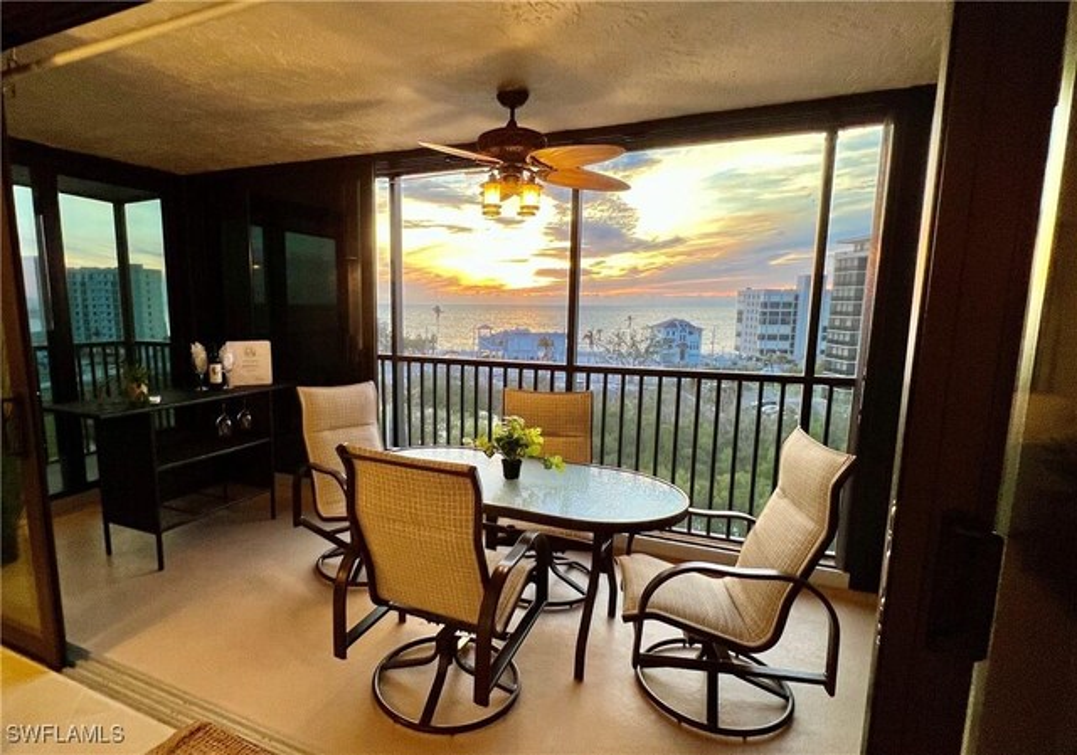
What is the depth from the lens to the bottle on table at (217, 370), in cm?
338.8
